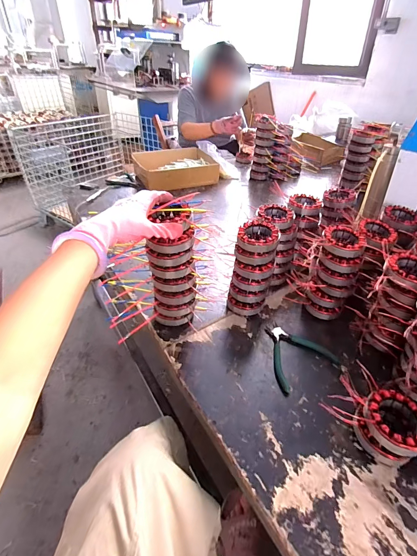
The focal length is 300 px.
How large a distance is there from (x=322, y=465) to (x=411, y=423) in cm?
15.3

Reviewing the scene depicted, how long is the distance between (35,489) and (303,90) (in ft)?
8.917

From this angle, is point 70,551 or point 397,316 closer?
point 70,551

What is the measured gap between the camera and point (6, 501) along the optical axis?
931 millimetres

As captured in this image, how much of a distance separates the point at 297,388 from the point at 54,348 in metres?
0.403

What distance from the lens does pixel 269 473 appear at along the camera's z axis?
45.6cm

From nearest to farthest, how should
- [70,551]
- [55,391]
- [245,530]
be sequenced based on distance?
[70,551] → [245,530] → [55,391]

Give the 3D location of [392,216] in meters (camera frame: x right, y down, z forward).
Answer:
(0.449, -0.154, 0.679)

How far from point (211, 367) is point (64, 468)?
2.340 ft

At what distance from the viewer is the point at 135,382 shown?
4.009ft

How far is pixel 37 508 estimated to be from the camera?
37.16 inches

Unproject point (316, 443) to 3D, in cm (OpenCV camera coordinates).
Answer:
(16.9, 24.9, 48.7)

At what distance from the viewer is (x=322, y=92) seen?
80.53 inches

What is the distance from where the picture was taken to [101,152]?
2364mm

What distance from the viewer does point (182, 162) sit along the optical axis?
1.360 meters

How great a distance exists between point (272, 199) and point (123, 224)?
36.02 inches

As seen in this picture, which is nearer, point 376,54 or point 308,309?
point 308,309

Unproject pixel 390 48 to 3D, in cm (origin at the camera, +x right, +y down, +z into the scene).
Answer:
(115.0, -145.6, 163.3)

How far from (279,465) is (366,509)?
11.9 centimetres

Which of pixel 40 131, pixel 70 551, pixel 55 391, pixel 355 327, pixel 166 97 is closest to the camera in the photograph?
pixel 70 551

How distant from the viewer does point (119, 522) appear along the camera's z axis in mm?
440

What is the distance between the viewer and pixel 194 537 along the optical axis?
474 mm

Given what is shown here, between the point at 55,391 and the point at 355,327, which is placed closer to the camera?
the point at 355,327
